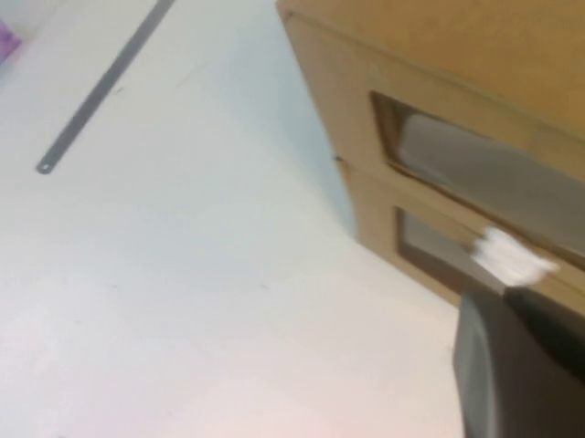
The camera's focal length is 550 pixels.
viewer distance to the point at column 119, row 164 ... 0.668 m.
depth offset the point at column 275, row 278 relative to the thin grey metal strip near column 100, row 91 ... -0.194 m.
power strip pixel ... Can't see any power strip.
